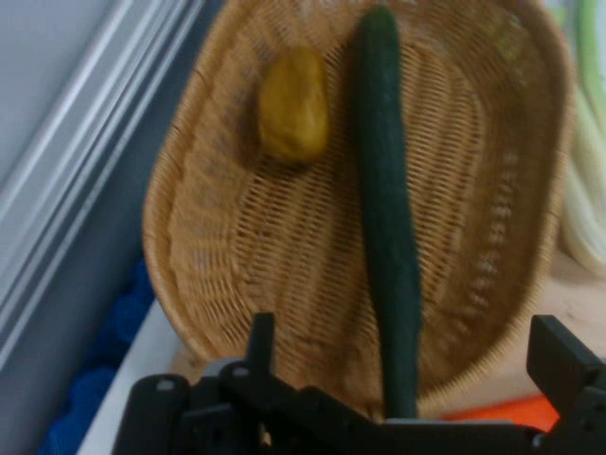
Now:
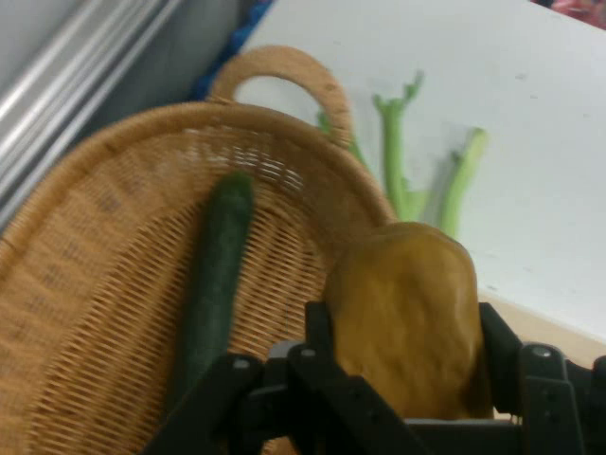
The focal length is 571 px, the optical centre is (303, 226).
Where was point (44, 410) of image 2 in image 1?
[244, 233]
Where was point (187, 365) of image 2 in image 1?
[376, 166]
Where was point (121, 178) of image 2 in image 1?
[274, 23]
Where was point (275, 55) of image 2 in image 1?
out of view
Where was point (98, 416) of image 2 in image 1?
[293, 233]
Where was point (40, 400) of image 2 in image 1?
[239, 225]
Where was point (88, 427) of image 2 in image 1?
[286, 243]
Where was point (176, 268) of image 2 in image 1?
[333, 104]
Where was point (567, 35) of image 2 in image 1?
out of view
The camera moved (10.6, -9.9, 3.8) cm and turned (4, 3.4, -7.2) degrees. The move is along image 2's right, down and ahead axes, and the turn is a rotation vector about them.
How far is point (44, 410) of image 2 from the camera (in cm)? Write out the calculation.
Match in image 1: (244, 233)
Lens distortion: small
Without the rotation = (244, 233) rotated by (-4, -3.4, 7.2) degrees = (206, 263)
Parallax in x = 206 − 44 = 162 px
Pixels from centre = 206 − 303 = -97 px
Depth = (focal length × move right − pixels from centre × move ahead) ÷ parallax = (571 × 10.6 − (-97) × 3.8) ÷ 162 = (6052.6 − (-368.6)) ÷ 162 = 6421.2 ÷ 162 = 39.6 cm
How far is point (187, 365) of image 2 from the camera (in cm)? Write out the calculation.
Match in image 1: (376, 166)
Lens distortion: small
Without the rotation = (376, 166) rotated by (-4, -3.4, 7.2) degrees = (346, 214)
Parallax in x = 346 − 187 = 159 px
Pixels from centre = 346 − 303 = 43 px
Depth = (focal length × move right − pixels from centre × move ahead) ÷ parallax = (571 × 10.6 − 43 × 3.8) ÷ 159 = (6052.6 − 163.4) ÷ 159 = 5889.2 ÷ 159 = 37.0 cm
